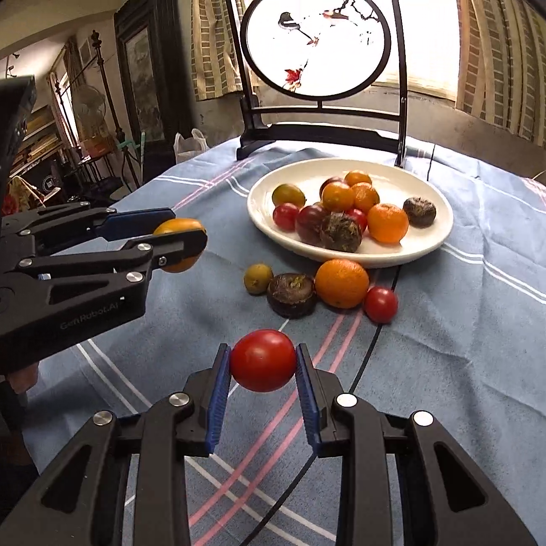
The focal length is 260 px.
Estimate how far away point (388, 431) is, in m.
0.06
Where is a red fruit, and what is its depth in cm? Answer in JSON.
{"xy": [286, 213], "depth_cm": 27.3}
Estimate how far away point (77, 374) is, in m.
0.19
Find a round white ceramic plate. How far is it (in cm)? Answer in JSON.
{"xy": [396, 185], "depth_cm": 32.6}
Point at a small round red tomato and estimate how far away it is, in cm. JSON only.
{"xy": [263, 360], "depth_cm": 10.6}
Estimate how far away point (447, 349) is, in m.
0.16
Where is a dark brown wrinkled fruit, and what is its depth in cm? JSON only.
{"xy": [291, 292], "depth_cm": 20.7}
